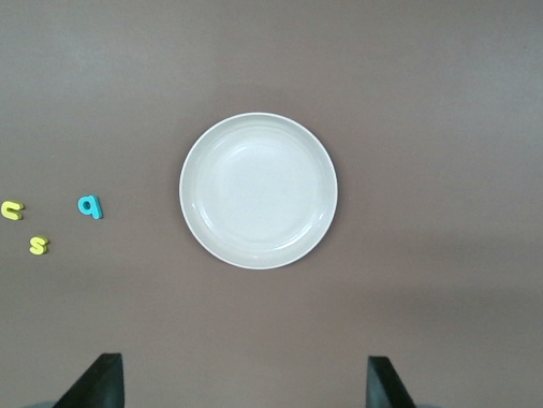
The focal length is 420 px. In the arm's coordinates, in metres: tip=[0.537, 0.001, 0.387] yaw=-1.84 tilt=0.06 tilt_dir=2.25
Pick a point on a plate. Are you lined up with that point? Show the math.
Plate: pixel (258, 191)
Spot straight below the gripper: (276, 210)
Error right in the picture ≈ -0.022 m
Error up in the picture ≈ 0.025 m
Picture right, in the arm's axes = (cos(yaw), sin(yaw)) = (cos(-1.84), sin(-1.84)) = (-0.266, -0.964)
Picture up, in the arm's axes = (-sin(yaw), cos(yaw)) = (0.964, -0.266)
Move = error right × picture right + error up × picture up = -0.022 × (-0.266, -0.964) + 0.025 × (0.964, -0.266) = (0.030, 0.015) m
Goal = tip + move = (0.537, 0.001) + (0.030, 0.015) = (0.567, 0.016) m
Distance to move = √(0.030² + 0.015²) = 0.034 m
Lined up (within 0.02 m)? 0.034 ≥ 0.02, so no
